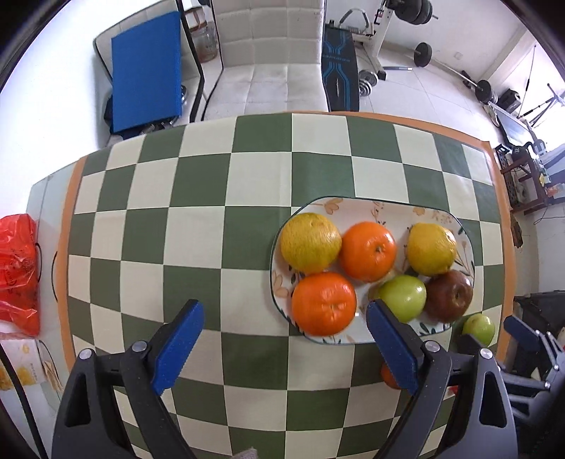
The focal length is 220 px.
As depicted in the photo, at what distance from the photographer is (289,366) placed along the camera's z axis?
220 mm

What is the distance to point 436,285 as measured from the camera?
191mm

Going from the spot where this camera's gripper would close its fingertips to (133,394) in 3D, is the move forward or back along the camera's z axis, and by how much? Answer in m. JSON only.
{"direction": "back", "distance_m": 0.086}

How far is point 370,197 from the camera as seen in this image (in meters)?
0.251

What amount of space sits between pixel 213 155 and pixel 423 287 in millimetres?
295

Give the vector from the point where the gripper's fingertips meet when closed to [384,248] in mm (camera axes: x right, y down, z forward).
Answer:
(94, -26, 58)

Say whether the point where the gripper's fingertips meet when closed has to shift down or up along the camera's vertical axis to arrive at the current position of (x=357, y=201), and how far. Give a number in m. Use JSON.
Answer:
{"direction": "up", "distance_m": 0.076}

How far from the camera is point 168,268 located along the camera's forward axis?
0.781 ft

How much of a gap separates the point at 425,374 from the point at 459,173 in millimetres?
350

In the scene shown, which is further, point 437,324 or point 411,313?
point 437,324

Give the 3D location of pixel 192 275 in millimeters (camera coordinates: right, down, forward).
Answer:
(-107, 42, 237)

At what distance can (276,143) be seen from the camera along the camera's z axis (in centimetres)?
26.2

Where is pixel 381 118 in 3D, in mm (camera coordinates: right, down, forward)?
(153, -191, 278)

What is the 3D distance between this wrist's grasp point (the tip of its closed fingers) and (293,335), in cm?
12.1

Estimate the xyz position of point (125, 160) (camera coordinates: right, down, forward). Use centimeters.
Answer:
(-25.5, -12.8, 26.2)

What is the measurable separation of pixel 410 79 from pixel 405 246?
1.814m

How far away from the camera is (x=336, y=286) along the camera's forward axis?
183 mm

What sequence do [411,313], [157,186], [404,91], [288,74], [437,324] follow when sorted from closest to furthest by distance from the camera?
[411,313] → [437,324] → [157,186] → [288,74] → [404,91]

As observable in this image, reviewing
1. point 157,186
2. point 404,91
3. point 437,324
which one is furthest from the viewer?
point 404,91

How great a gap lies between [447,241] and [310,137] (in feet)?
0.685

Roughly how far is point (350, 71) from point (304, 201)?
4.072 ft

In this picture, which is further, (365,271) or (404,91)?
(404,91)

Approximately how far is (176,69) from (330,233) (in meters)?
0.742

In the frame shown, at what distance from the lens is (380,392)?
0.212 meters

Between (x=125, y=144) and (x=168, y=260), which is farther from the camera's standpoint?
(x=125, y=144)

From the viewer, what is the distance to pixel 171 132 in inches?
10.53

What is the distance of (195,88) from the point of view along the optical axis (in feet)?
2.096
